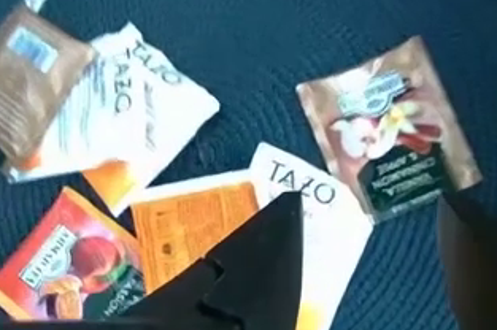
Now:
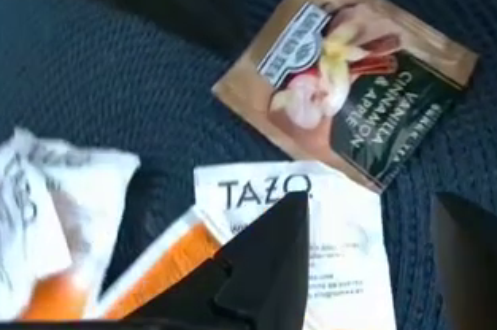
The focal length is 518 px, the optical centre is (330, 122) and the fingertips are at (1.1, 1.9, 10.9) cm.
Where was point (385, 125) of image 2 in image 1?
[400, 185]
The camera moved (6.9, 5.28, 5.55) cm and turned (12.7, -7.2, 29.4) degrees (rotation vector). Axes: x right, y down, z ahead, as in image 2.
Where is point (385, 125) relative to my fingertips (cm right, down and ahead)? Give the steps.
In image 1: (400, 185)
Lens distortion: small
With the camera's turn undone = (400, 185) rotated by (-12.7, 7.2, -29.4) degrees = (524, 241)
Parallax in x = 524 - 385 = 139 px
Pixels from centre = 524 - 330 = 194 px
Depth = (focal length * move right - pixels from centre * move ahead) / parallax = (518 * 6.9 - 194 * 5.55) / 139 = (3574.2 - 1076.7) / 139 = 2497.5 / 139 = 18.0 cm
Right of the camera = (x - centre x) * depth / focal length = (385 - 330) * 18.0 / 518 = 1.9 cm
Down from the camera = (y - centre y) * depth / focal length = (125 - 122) * 18.0 / 518 = 0.1 cm
From the fingertips = (right, down, depth) - fingertips = (1.9, 0.1, 18.0) - (1.1, 1.9, 10.9) = (0.8, -1.8, 7.1) cm
Between the fingers? no
